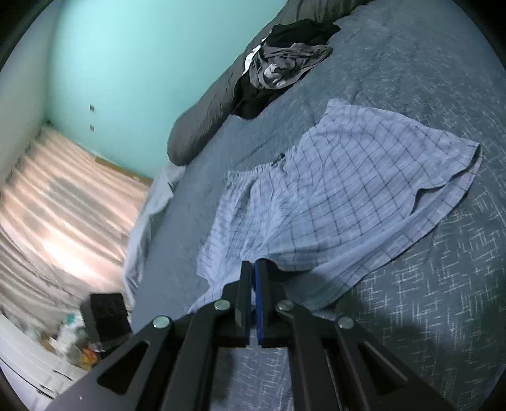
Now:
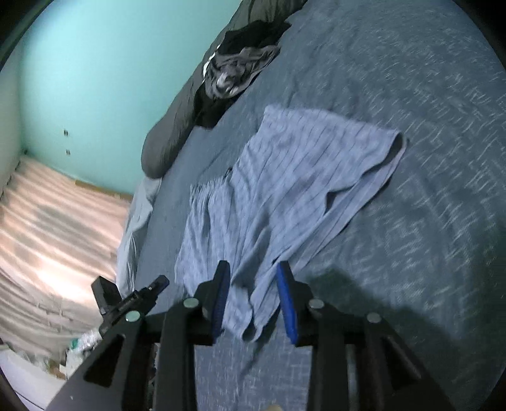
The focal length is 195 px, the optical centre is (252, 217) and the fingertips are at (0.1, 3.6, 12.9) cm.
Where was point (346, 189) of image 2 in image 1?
[435, 190]
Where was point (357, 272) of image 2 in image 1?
[444, 277]
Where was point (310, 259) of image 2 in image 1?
[394, 256]
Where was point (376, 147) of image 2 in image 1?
[458, 154]
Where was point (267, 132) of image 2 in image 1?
[332, 125]
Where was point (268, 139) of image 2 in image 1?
[334, 130]
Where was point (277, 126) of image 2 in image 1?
[345, 120]
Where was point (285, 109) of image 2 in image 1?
[353, 105]
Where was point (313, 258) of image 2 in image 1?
[398, 256]
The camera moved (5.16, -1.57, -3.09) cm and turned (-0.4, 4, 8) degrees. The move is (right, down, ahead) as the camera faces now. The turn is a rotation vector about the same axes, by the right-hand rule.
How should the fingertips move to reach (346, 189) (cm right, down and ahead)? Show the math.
In image 1: (435, 190)
Lens distortion: too large to triangulate
Depth by eye ≈ 14.1 cm
Right of the camera ≈ 7.4 cm
Down from the camera ≈ -2.2 cm
Offset = (right, down, depth) − fingertips = (7.4, -2.2, 14.1) − (0.1, 3.6, 12.9) = (7.3, -5.8, 1.2) cm
If I closed now, would that point be between the fingertips? no
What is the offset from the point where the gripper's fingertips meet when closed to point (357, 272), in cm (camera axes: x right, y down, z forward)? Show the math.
In image 1: (444, 277)
Lens distortion: too large to triangulate
Depth by eye ≈ 11.2 cm
Right of the camera ≈ 6.9 cm
Down from the camera ≈ 3.7 cm
Offset = (right, down, depth) − fingertips = (6.9, 3.7, 11.2) − (0.1, 3.6, 12.9) = (6.8, 0.1, -1.7) cm
If I closed now, would that point be between the fingertips? no
